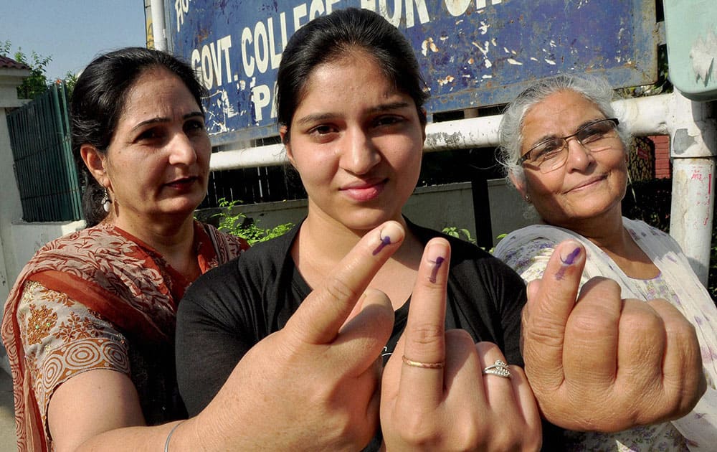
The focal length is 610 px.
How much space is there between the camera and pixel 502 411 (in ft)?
2.97

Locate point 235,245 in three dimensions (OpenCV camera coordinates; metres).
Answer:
(-0.43, 0.07, 2.15)

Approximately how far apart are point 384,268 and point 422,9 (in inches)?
67.6

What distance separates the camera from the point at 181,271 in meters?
1.87

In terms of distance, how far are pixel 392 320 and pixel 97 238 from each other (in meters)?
1.21

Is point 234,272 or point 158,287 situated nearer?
point 234,272

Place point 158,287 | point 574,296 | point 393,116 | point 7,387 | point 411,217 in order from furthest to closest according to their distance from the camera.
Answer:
point 411,217, point 7,387, point 158,287, point 393,116, point 574,296

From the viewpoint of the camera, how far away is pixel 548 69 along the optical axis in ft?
7.44

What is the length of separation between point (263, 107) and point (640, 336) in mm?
3239

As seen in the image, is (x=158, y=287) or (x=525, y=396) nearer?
(x=525, y=396)

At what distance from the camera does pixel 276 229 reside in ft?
15.2

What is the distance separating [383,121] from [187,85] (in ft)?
2.87

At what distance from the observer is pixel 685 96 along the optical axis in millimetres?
1783

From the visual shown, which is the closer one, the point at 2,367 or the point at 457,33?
the point at 457,33

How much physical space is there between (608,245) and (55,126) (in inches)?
187

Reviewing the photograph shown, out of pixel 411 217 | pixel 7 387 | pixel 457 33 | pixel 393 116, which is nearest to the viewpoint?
pixel 393 116

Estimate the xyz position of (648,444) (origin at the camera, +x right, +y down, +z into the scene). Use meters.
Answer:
(0.71, 0.54, 1.50)

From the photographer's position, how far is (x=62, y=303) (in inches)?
57.3

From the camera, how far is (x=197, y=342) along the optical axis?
1.19m

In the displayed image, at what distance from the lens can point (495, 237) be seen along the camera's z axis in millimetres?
7059

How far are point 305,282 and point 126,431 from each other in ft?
1.51

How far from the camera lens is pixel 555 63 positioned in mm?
2234

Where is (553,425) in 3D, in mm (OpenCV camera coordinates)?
(367, 375, 1151)
